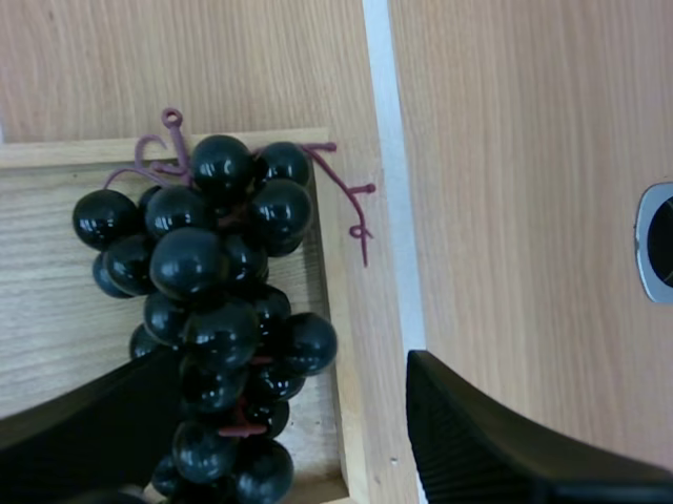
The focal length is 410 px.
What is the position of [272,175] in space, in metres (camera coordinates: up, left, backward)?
(0.027, 0.022, -0.135)

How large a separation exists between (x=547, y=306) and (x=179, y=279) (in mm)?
187

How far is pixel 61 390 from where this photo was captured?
0.158 m

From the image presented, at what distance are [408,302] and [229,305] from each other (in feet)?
0.345

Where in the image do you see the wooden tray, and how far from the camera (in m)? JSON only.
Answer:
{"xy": [53, 315], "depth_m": 0.156}

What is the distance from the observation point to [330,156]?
0.169m

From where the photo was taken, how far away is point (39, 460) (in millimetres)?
64

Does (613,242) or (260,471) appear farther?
(613,242)

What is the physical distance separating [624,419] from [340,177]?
0.693 feet

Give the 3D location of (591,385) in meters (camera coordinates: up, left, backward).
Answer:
(-0.072, -0.140, -0.223)

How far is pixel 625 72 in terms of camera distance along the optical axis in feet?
0.715

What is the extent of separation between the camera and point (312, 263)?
0.583ft

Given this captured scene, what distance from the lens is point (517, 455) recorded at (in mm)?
60

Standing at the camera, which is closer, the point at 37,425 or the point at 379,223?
the point at 37,425

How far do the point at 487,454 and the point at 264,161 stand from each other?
0.107m

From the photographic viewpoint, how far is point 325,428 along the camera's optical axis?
18.3cm

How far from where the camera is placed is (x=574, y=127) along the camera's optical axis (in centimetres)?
21.3

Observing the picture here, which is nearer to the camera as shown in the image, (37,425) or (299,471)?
(37,425)
